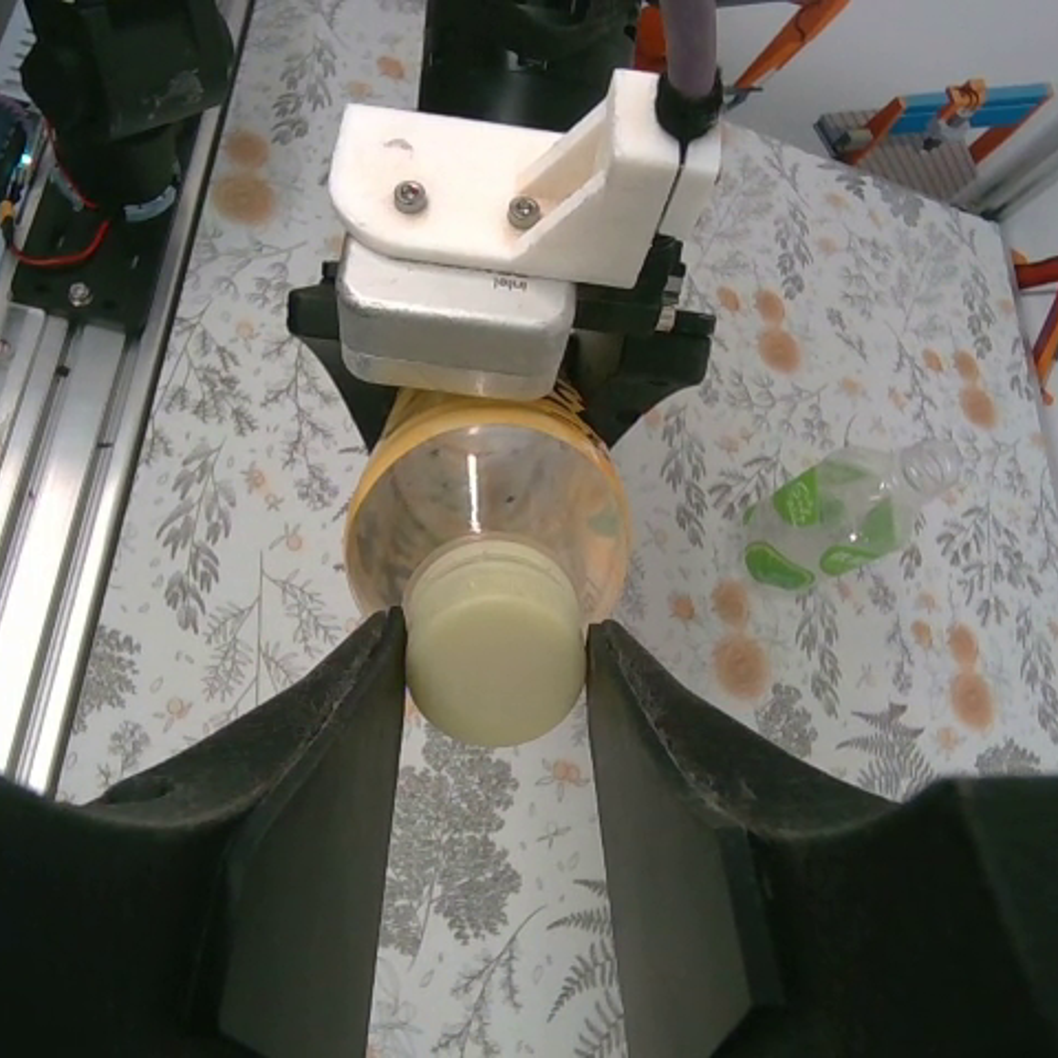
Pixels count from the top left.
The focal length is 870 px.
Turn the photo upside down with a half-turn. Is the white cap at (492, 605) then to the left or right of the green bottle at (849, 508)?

right

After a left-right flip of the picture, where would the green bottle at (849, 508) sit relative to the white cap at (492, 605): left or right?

left

